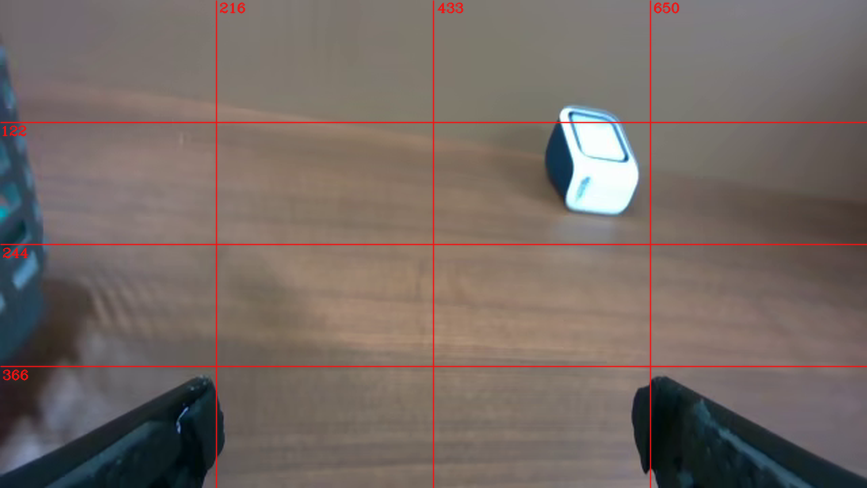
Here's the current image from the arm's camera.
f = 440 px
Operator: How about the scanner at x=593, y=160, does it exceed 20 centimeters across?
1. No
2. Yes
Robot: 1
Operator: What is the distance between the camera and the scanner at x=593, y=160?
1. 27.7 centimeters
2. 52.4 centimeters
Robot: 2
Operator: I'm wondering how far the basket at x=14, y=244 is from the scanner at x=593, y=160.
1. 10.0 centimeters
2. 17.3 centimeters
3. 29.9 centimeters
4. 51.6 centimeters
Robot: 4
